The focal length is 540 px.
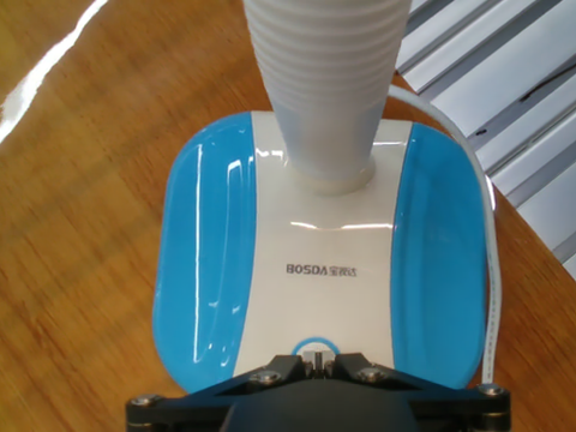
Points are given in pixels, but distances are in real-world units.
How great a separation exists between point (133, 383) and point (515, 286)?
21.6cm

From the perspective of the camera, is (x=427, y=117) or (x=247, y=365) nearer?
(x=247, y=365)

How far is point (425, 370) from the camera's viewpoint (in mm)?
269

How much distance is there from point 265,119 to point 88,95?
0.366 ft

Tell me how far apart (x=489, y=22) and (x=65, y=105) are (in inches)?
9.99

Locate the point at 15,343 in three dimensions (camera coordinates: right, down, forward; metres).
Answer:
(-0.149, 0.070, 0.311)

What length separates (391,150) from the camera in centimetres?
28.1

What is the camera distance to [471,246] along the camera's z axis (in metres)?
0.277

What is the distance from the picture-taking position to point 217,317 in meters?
0.275

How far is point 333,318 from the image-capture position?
268mm

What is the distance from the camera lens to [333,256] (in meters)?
0.271

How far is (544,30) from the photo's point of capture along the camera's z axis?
0.313 metres

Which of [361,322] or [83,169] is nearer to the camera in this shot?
[361,322]

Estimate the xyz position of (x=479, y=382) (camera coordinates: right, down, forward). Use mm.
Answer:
(102, 89, 284)

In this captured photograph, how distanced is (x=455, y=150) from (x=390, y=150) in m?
0.035

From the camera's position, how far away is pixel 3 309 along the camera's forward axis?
31.4 centimetres

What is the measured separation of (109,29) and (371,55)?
0.246 m

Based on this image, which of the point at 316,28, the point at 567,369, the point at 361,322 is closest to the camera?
the point at 316,28

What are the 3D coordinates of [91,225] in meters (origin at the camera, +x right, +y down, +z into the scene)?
(-0.110, 0.005, 0.316)

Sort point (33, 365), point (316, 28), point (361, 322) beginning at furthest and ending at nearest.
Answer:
point (33, 365), point (361, 322), point (316, 28)

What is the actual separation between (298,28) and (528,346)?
24.5cm

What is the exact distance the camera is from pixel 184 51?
0.324 meters

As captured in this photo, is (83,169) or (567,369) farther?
(83,169)
